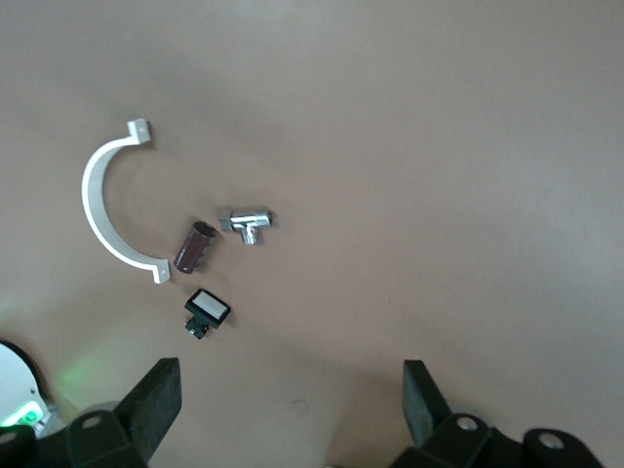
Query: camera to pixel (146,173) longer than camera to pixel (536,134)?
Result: Yes.
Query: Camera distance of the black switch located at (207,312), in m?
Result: 0.469
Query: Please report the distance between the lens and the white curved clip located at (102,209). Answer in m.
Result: 0.483
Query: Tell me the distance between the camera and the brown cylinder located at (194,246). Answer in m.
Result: 0.451
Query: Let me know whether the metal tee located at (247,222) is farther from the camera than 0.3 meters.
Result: Yes.
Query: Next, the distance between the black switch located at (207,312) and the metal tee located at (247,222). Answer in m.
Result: 0.128
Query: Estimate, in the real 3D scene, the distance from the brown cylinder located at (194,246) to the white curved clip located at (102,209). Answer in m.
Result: 0.141
